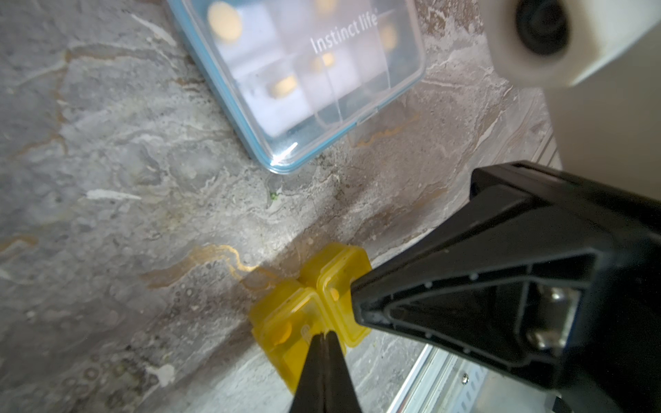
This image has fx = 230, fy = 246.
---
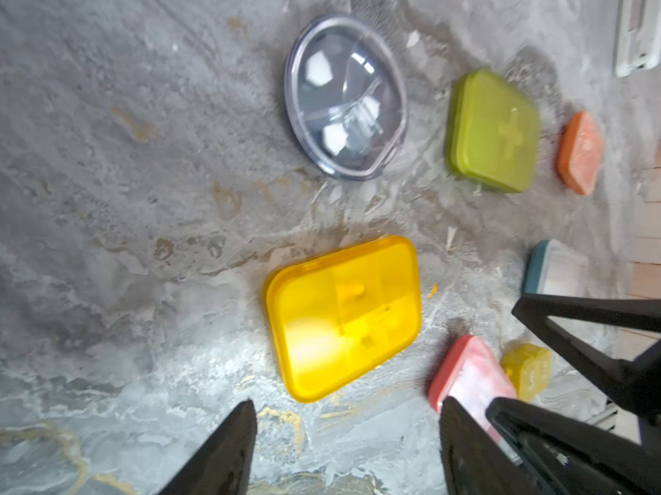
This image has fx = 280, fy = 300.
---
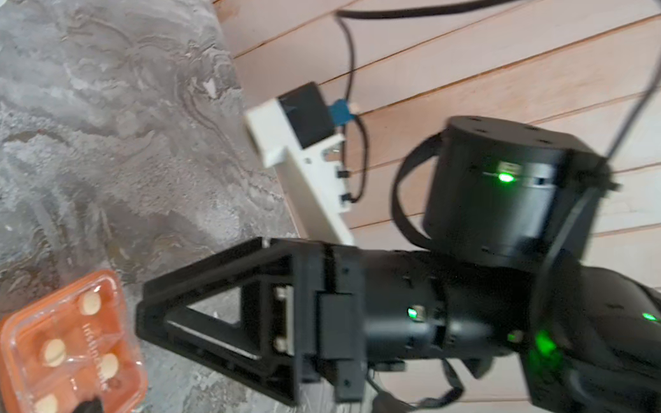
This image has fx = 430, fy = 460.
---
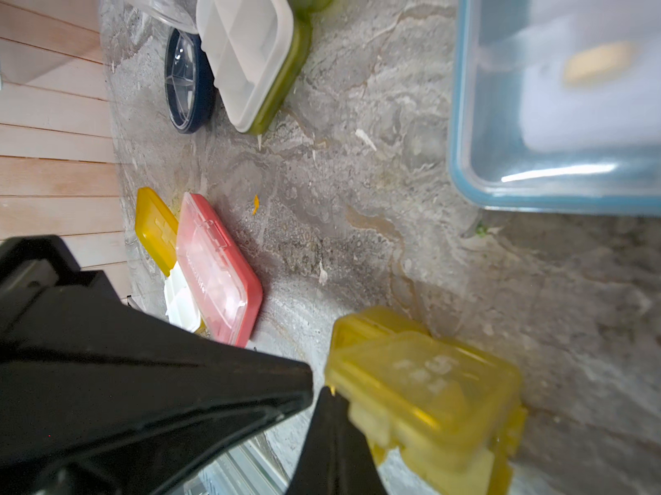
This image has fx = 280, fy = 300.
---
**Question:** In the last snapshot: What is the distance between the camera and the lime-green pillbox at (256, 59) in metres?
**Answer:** About 0.14 meters.

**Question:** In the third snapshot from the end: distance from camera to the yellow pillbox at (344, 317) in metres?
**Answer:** About 0.15 meters.

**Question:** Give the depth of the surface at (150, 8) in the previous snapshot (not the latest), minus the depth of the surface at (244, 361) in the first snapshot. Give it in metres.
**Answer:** 0.20 meters.

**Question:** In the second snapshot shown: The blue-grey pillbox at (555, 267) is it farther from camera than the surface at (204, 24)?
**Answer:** Yep.

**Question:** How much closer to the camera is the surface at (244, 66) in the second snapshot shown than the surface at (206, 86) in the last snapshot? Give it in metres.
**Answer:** 0.06 meters.

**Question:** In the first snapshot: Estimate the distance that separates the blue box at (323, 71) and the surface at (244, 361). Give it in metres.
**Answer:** About 0.12 meters.

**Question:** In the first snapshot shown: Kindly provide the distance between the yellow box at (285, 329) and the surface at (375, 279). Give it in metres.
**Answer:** About 0.04 meters.

